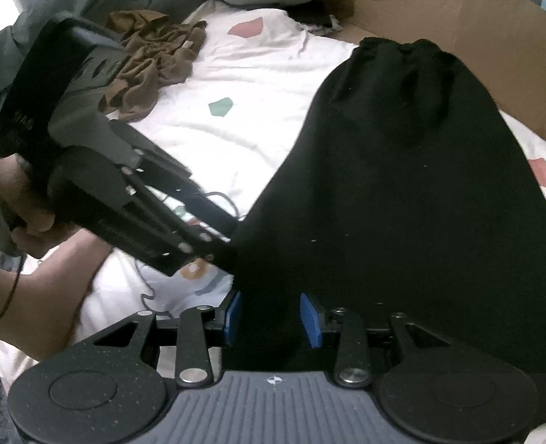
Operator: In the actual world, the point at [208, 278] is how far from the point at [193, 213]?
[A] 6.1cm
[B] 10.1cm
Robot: [A]
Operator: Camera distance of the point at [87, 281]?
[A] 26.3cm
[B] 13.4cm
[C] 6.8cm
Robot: [A]
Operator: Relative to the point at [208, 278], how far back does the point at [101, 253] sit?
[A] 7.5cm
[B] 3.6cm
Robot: [B]
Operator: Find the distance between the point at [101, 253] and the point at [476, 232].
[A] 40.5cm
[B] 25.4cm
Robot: [A]
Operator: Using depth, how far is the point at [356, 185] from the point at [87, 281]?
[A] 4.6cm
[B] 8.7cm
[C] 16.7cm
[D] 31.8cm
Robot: [D]
